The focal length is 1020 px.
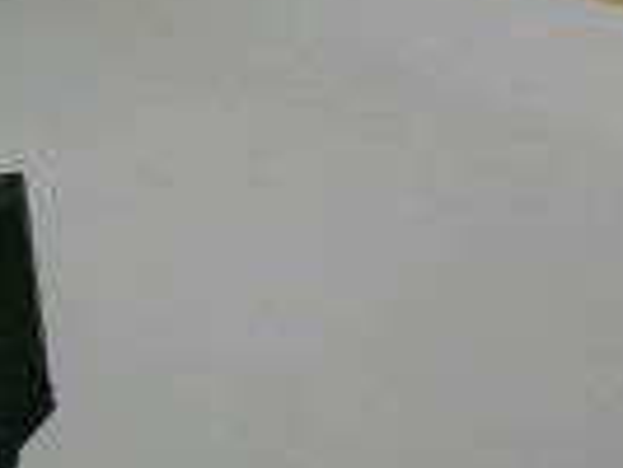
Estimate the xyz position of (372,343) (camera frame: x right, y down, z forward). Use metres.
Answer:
(0.016, 0.027, 0.260)

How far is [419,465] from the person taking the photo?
0.227m

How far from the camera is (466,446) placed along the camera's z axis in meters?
0.231

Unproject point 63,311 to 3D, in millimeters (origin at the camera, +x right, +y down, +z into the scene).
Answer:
(-63, 19, 273)

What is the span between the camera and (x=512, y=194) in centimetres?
31.2

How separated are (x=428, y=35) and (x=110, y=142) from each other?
139 millimetres

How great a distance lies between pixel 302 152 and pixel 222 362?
10.0 cm

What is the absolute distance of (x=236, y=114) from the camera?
35.5 cm

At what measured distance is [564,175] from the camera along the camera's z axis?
12.59 inches

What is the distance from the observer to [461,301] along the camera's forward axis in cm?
27.2

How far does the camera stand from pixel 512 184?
0.315 meters

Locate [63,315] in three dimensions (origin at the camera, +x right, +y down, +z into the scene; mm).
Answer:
(-63, 20, 271)

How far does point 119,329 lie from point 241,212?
0.058 metres

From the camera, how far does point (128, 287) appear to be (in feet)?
0.916

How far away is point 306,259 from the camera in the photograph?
287mm
